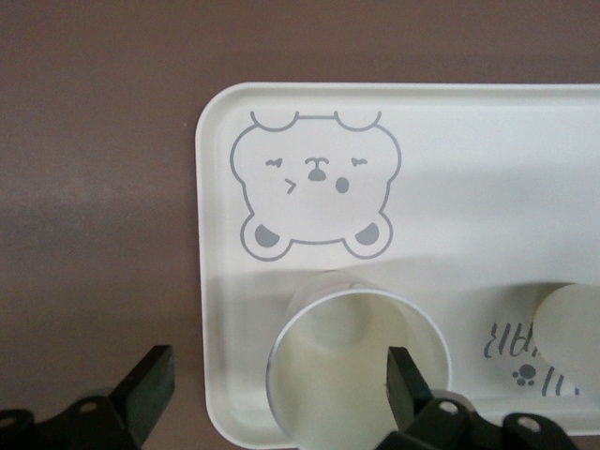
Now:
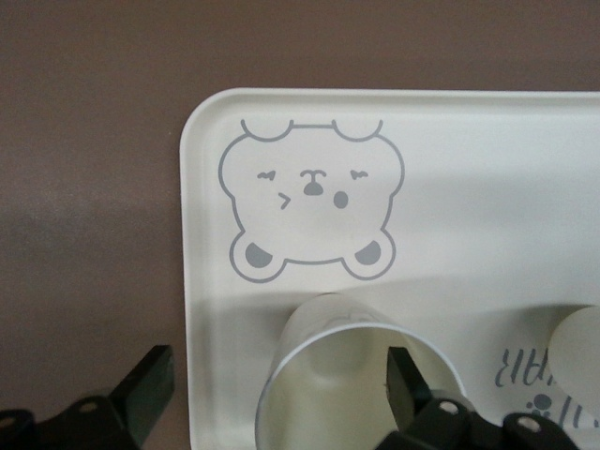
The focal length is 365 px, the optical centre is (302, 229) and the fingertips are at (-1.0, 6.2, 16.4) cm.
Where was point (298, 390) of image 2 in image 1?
[303, 357]
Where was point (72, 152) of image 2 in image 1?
[96, 142]
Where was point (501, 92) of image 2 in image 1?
[493, 84]
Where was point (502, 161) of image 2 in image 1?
[494, 150]
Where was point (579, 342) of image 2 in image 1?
[562, 318]
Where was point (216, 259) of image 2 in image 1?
[228, 239]
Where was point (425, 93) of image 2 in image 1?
[420, 86]
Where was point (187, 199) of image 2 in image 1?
[202, 184]
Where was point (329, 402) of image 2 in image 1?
[331, 369]
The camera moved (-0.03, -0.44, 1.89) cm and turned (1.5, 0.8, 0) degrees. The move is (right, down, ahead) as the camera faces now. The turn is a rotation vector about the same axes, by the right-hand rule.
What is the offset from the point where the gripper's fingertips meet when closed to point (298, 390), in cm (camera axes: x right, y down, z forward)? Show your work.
Same point in image 1: (303, 357)
Lens distortion: small
With the camera's turn undone = (303, 357) rotated by (-1.5, -0.8, 0) degrees = (298, 368)
Disparity in y = 368 - 390 = -22 px
Pixels from centre = 368 - 229 = 139 px
Depth = (focal length * move down - pixels from centre * move ahead) / disparity = (365 * (-0.44) - 139 * 1.89) / (-22) = (-160.6 - 262.71) / (-22) = -423.31 / (-22) = 19.2 cm
Right of the camera = (x - centre x) * depth / focal length = (298 - 302) * 19.2 / 365 = -0.2 cm
Down from the camera = (y - centre y) * depth / focal length = (390 - 229) * 19.2 / 365 = 8.5 cm
From the fingertips = (right, down, depth) - fingertips = (-0.2, 8.5, 19.2) - (-1.0, 6.2, 16.4) = (0.8, 2.3, 2.8) cm
Is that point where the fingertips would close? no
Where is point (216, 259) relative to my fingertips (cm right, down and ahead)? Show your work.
Same point in image 1: (228, 239)
Lens distortion: small
With the camera's turn undone = (228, 239) rotated by (-1.5, -0.8, 0) degrees = (223, 249)
Disparity in y = 249 - 259 = -10 px
Pixels from centre = 249 - 229 = 20 px
Depth = (focal length * move down - pixels from centre * move ahead) / disparity = (365 * (-0.44) - 20 * 1.89) / (-10) = (-160.6 - 37.8) / (-10) = -198.4 / (-10) = 19.8 cm
Right of the camera = (x - centre x) * depth / focal length = (216 - 302) * 19.8 / 365 = -4.7 cm
Down from the camera = (y - centre y) * depth / focal length = (259 - 229) * 19.8 / 365 = 1.6 cm
From the fingertips = (right, down, depth) - fingertips = (-4.7, 1.6, 19.8) - (-1.0, 6.2, 16.4) = (-3.7, -4.6, 3.4) cm
Is that point where the fingertips would close? no
